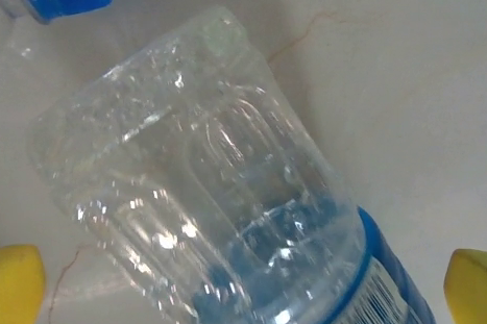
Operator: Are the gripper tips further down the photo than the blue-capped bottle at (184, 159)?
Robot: yes
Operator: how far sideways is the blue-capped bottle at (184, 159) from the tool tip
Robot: 0.8 inches left
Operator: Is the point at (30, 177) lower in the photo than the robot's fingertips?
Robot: no
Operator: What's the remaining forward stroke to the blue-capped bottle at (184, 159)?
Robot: 1.9 inches
